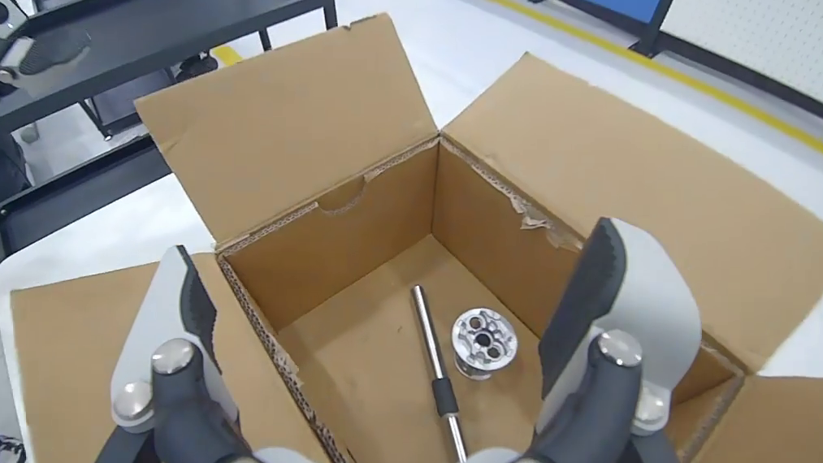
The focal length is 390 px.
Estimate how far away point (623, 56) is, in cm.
199.2
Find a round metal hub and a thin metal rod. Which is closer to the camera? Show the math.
Round metal hub: pixel (483, 344), depth ≈ 35.5 cm
Thin metal rod: pixel (429, 336), depth ≈ 39.7 cm
Comparison: 35.5 < 39.7
Closer to the camera: round metal hub
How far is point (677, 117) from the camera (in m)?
1.679
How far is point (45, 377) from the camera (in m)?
0.192
